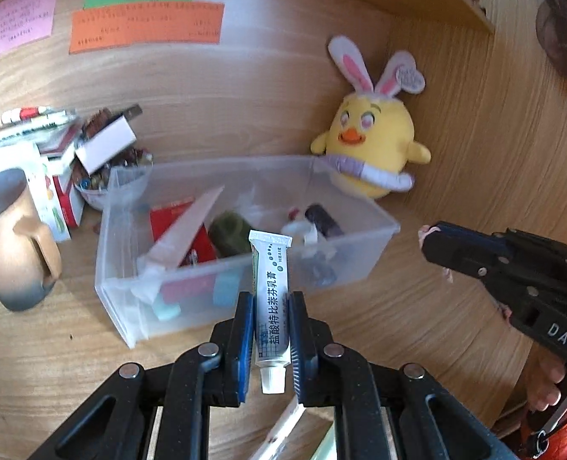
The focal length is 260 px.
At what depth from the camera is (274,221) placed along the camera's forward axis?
13.05 inches

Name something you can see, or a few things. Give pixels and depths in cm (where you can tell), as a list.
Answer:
- yellow plush chick (370, 147): 35.1 cm
- clear sleeve (268, 448)
- brown mug (7, 241)
- small white ointment tube (271, 296): 12.0 cm
- clear plastic bin (374, 253)

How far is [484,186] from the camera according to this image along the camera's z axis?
12.00 inches

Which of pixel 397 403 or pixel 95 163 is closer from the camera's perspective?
pixel 397 403

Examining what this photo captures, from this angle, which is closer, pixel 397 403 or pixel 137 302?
pixel 397 403

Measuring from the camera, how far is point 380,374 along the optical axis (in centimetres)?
7.1

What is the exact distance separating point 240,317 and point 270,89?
1.215ft

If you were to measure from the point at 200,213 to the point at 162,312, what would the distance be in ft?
0.37

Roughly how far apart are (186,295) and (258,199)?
19.7 centimetres

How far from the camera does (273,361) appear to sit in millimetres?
102

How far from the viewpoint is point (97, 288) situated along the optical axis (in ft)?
0.39

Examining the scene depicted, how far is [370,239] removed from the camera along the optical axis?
225 mm

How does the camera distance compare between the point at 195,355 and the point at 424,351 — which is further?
the point at 424,351

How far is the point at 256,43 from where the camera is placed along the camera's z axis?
308 mm

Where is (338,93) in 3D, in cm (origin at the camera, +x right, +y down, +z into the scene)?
(10.1, -24.8, 42.3)

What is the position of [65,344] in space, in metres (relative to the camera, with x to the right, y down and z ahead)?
(-0.182, 0.095, 0.145)

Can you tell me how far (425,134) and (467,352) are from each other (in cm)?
34.3

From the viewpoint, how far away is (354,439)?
0.04 metres
